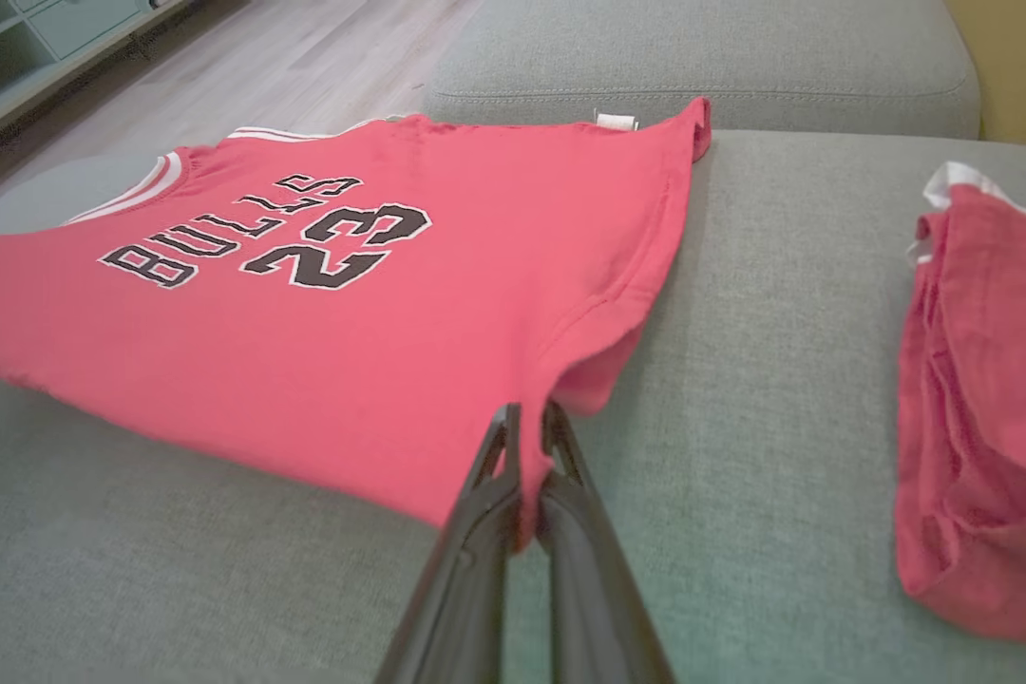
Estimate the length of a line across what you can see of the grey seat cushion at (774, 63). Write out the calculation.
Physical size: about 50.7 cm
Edge pixels: (446, 53), (973, 70)
Size in pixels = sqrt((973 - 446)^2 + (70 - 53)^2) = 527 px
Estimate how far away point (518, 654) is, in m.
0.147
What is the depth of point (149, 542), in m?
0.192
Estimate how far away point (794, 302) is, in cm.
20.8
